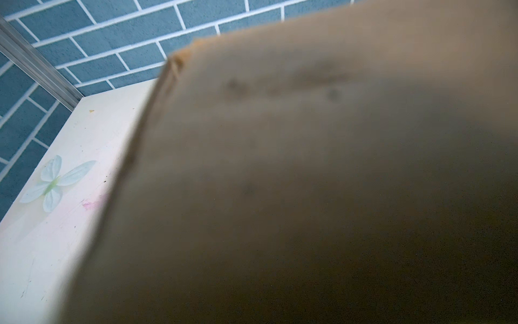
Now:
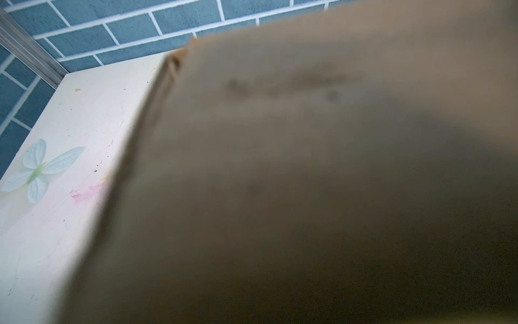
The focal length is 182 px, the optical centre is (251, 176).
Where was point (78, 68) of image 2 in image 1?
[93, 92]
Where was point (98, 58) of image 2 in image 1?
[111, 83]
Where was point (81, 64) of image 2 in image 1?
[95, 88]
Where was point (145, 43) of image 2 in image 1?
[152, 67]
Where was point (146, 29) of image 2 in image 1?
[153, 56]
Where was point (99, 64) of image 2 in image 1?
[112, 88]
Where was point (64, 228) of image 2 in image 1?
[74, 234]
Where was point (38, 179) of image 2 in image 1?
[53, 190]
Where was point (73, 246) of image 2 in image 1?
[82, 250]
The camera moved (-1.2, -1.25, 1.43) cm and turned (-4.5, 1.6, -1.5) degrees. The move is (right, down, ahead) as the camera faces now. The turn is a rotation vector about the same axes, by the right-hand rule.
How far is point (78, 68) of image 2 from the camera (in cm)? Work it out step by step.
Same point in image 1: (93, 92)
Lens distortion: small, but non-square pixels can throw off triangulation
Depth by eye ≈ 40.0 cm
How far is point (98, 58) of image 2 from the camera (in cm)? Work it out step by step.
Same point in image 1: (111, 83)
Lens distortion: small, but non-square pixels can throw off triangulation
Depth by eye ≈ 38.8 cm
